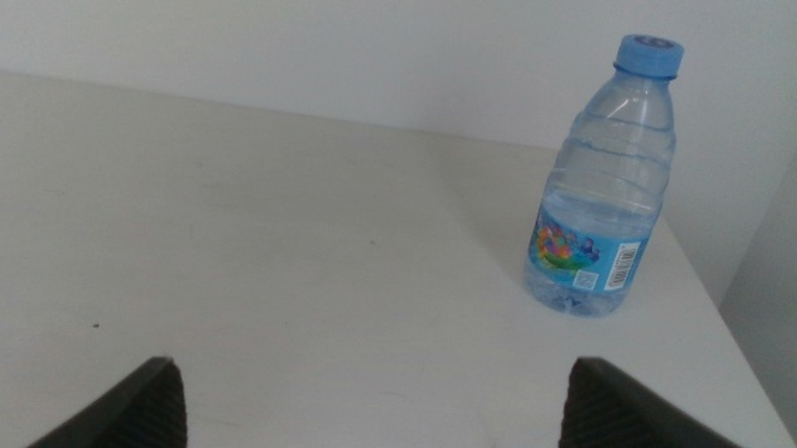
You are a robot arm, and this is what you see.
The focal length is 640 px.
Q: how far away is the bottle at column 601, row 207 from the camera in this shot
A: Around 36.2 cm
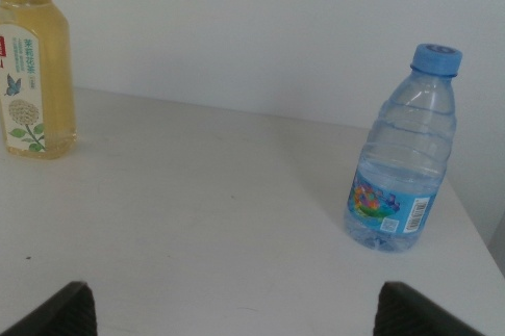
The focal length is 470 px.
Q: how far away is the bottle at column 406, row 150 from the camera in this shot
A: Around 35.6 cm
